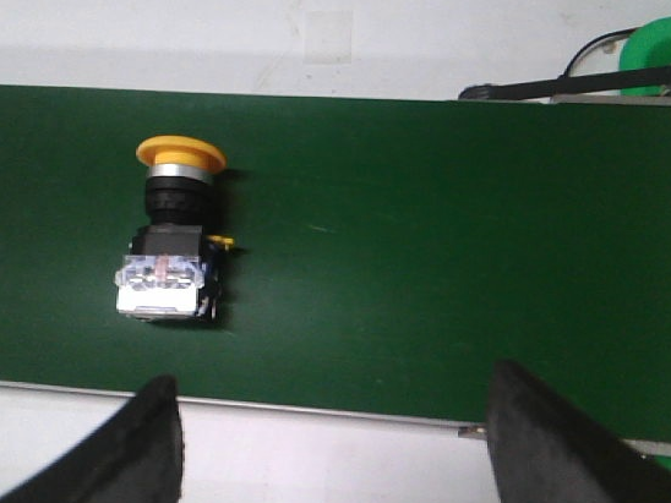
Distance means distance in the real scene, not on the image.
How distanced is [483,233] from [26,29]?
33.9 centimetres

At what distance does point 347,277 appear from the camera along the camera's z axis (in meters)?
0.268

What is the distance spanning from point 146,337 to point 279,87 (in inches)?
7.46

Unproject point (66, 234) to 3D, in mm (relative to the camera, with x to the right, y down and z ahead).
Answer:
(-126, -8, 282)

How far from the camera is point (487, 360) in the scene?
0.829ft

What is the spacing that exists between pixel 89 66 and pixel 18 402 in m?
0.214

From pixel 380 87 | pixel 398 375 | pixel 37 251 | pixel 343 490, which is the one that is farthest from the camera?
pixel 380 87

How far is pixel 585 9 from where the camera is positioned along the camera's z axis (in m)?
0.383

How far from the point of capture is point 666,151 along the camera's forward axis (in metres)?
0.276

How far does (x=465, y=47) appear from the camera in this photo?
38.1cm

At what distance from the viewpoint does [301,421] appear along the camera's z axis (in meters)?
0.318

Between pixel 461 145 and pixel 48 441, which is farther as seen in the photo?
pixel 48 441

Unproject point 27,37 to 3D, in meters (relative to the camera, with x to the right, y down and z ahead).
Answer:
(-0.207, -0.144, 0.406)

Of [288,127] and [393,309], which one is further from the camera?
[288,127]

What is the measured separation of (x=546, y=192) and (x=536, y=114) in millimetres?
40

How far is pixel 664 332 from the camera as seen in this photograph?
25.2cm

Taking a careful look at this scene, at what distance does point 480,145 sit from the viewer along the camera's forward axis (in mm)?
283

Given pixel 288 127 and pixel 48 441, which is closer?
pixel 288 127

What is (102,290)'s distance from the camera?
27.3 centimetres

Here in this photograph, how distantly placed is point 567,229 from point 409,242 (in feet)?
0.226

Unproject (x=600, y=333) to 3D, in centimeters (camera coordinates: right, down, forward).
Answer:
(11.0, 3.4, 25.3)

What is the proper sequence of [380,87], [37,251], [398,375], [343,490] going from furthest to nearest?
1. [380,87]
2. [343,490]
3. [37,251]
4. [398,375]

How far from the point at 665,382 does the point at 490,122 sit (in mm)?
134
